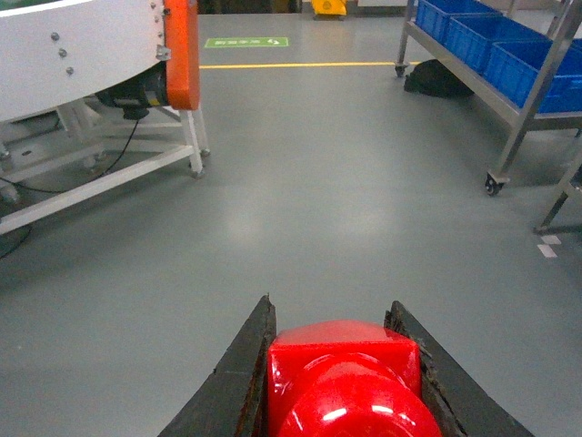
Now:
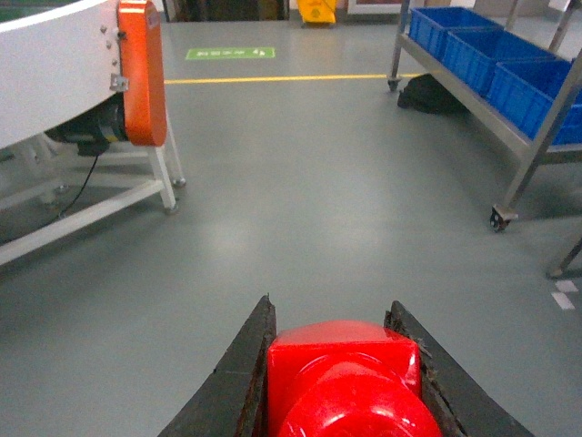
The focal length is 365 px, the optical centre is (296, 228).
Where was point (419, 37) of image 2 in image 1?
[424, 24]
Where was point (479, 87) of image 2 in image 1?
[477, 66]
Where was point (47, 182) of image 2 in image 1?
[90, 147]
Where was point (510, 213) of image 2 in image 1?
[503, 177]
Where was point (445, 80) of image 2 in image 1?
[447, 62]
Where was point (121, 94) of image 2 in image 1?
[164, 62]
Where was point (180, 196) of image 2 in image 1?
[205, 163]
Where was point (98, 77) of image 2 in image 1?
[146, 47]
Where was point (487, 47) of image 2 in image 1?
[487, 32]
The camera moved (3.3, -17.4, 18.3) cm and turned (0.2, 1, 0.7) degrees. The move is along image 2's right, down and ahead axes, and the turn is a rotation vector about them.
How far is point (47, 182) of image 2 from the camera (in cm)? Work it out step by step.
Match in image 1: (90, 147)
Lens distortion: small
With the camera's turn undone = (90, 147) rotated by (-0.2, -1, -0.7) degrees = (81, 150)
Shift in x = 81 - 47 = 34 px
Pixels from centre = 81 - 296 = -215 px
Depth = (focal length × move right - pixels from centre × move ahead) / shift = (365 × 3.3 - (-215) × 18.3) / 34 = (1204.5 - (-3934.5)) / 34 = 5139 / 34 = 151.1 cm
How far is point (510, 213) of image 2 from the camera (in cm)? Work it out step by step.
Match in image 1: (503, 177)
Lens distortion: small
With the camera's turn undone = (503, 177) rotated by (-0.2, -1, -0.7) degrees = (494, 176)
Shift in y = 176 - 213 = -37 px
Pixels from centre = 176 - 228 = -52 px
Depth = (focal length × move down - pixels from centre × move ahead) / shift = (365 × (-17.4) - (-52) × 18.3) / (-37) = (-6351 - (-951.6)) / (-37) = -5399.4 / (-37) = 145.9 cm
